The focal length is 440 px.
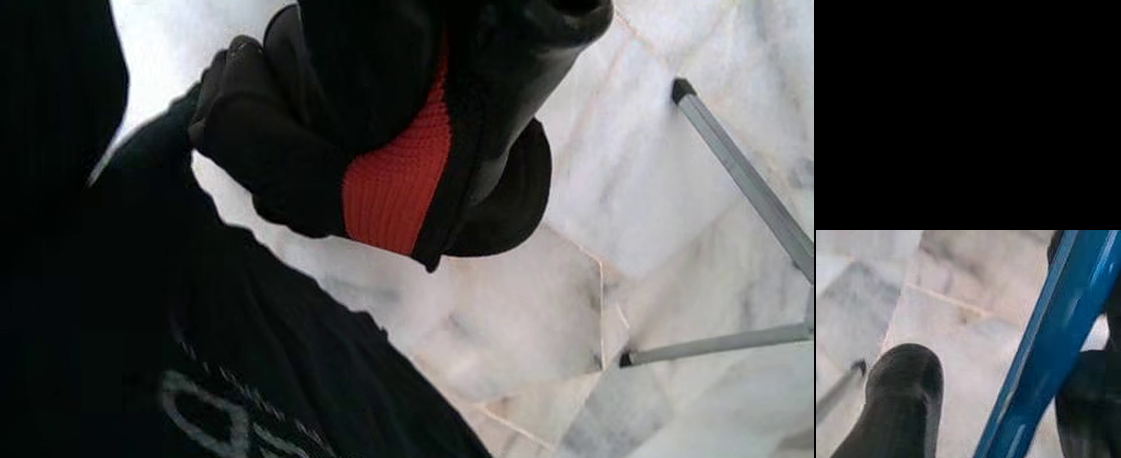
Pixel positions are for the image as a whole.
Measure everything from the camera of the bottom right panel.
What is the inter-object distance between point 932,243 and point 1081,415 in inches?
36.28

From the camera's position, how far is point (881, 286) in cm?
94.7

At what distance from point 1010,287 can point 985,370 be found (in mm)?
184

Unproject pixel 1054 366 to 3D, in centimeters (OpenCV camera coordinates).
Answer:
(1.6, 0.4, 8.4)

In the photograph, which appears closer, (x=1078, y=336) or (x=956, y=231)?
(x=1078, y=336)

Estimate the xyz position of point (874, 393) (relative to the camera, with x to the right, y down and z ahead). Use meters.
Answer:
(-0.017, 0.009, 0.081)

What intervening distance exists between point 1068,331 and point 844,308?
35.77 inches

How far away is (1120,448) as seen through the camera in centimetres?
6.7

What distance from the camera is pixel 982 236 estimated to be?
3.127ft

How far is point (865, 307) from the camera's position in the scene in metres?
0.94

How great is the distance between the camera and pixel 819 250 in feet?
3.29

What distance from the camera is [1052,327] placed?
0.08 metres

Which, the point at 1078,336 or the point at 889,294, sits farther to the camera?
the point at 889,294

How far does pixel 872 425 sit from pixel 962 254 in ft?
2.95

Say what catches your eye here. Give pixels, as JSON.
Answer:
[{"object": "blue hanger", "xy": [1053, 346]}]

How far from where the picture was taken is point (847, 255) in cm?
98.8

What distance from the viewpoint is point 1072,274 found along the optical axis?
0.272 ft
